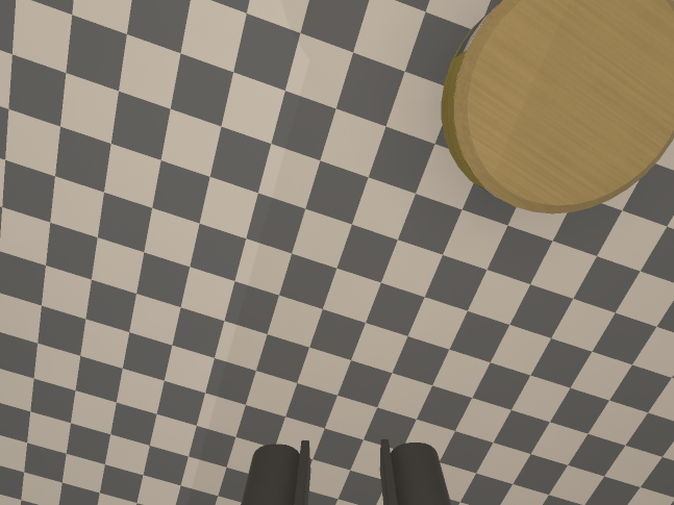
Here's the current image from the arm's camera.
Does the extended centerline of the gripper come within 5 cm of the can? no
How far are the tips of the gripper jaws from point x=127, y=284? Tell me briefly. 16.1 cm.
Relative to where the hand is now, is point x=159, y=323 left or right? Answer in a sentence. It's left for point x=159, y=323.
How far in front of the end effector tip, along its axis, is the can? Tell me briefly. 8.0 cm in the pointing direction.
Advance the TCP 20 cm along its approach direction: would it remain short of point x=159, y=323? no
